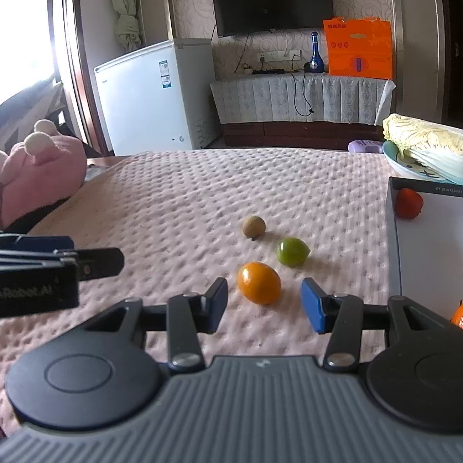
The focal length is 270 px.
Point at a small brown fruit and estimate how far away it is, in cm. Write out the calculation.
Position in the image: (254, 227)
Edge pixels: (243, 232), (265, 222)
Size in the image = sqrt((265 - 243)**2 + (232 - 222)**2) = 24 px
Actual size ~ 2.6 cm
Depth = focal length * actual size / size in the image = 270 * 2.6 / 24 = 29.2 cm
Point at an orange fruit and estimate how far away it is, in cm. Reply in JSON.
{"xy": [259, 287], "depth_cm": 20.2}
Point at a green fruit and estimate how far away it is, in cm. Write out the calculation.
Position in the image: (292, 252)
Edge pixels: (278, 245), (306, 260)
Size in the image = sqrt((306 - 278)**2 + (260 - 245)**2) = 32 px
Actual size ~ 3.0 cm
Depth = focal length * actual size / size in the image = 270 * 3.0 / 32 = 25.3 cm
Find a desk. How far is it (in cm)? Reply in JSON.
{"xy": [175, 199], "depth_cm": 38.0}
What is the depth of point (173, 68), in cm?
143.9
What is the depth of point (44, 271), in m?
0.08
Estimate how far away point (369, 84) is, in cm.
135.4
